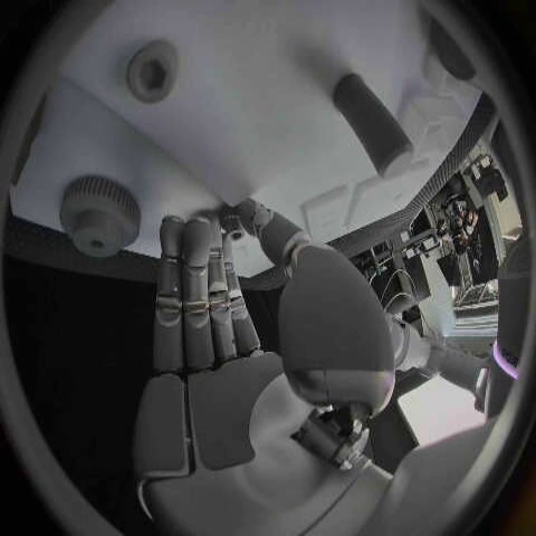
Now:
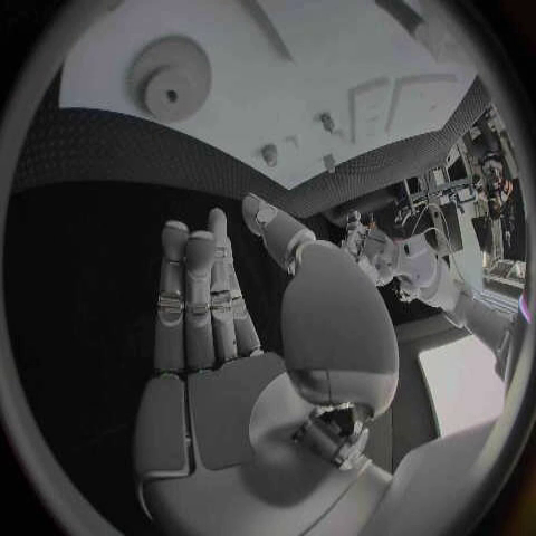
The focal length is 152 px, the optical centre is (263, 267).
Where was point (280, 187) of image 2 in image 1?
[239, 276]
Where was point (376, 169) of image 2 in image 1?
[339, 249]
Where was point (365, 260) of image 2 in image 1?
hidden
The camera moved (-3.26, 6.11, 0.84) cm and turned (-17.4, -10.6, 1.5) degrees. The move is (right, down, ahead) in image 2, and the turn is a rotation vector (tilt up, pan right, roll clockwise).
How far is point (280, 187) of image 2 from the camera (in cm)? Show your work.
In image 1: (239, 276)
Lens distortion: too large to triangulate
Estimated depth ≈ 33.5 cm
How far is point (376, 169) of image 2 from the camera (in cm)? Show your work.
In image 1: (339, 249)
Lens distortion: too large to triangulate
Estimated depth ≈ 32.6 cm
